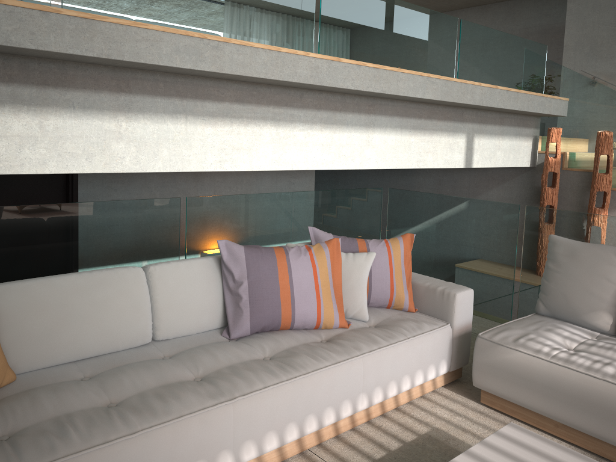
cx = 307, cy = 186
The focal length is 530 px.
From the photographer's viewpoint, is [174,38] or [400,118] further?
[400,118]

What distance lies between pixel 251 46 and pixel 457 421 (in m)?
2.33

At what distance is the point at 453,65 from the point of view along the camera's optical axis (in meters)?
4.72

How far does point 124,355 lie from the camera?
97.3 inches

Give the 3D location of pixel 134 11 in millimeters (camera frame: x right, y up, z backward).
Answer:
(-919, 925, -2815)

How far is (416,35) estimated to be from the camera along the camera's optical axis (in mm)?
4351

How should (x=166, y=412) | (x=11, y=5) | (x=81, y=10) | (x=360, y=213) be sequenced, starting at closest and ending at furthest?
(x=166, y=412)
(x=11, y=5)
(x=81, y=10)
(x=360, y=213)

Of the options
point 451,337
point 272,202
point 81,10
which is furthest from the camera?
point 272,202

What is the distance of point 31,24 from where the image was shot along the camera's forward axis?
232 cm

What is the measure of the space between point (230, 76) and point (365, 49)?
1303mm

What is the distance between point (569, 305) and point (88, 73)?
3.00 metres

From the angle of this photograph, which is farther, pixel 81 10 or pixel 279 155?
pixel 279 155

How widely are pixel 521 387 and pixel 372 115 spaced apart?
7.44 feet

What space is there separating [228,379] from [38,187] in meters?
2.92

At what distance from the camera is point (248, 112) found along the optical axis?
3.45 m

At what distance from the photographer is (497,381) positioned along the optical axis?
2.81m

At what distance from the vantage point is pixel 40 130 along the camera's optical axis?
265 cm

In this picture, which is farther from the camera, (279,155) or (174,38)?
(279,155)

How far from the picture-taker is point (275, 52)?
10.4 feet

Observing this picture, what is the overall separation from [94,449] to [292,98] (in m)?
2.50

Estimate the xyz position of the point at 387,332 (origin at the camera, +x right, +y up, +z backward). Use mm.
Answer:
(425, -788, -2859)

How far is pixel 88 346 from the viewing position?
2403 millimetres

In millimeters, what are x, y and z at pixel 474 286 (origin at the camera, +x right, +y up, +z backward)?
(1399, -838, -4470)
